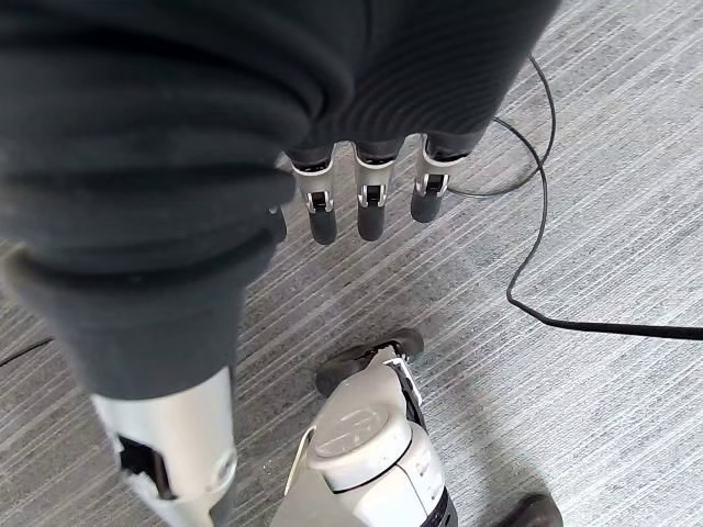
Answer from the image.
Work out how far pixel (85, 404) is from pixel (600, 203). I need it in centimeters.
approximately 96 cm
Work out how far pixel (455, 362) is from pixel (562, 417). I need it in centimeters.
approximately 19 cm
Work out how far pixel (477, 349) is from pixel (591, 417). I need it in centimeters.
approximately 21 cm
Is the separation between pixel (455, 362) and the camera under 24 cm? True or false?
false
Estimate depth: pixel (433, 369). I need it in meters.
approximately 0.59 m
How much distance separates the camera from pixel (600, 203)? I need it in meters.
approximately 0.57 m
